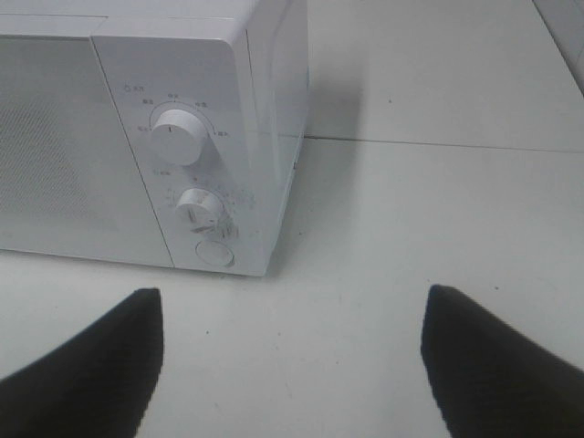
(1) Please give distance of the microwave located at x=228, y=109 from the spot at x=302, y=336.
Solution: 0.216 m.
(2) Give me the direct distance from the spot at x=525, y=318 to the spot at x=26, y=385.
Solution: 0.429 m.
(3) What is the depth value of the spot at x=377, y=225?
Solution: 0.502 m.
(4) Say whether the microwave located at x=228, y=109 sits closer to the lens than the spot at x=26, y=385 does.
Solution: No.
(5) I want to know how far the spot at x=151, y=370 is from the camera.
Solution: 0.111 m.
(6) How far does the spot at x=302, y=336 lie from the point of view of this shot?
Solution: 0.410 m.
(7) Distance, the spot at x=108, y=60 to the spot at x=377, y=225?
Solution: 0.317 m.
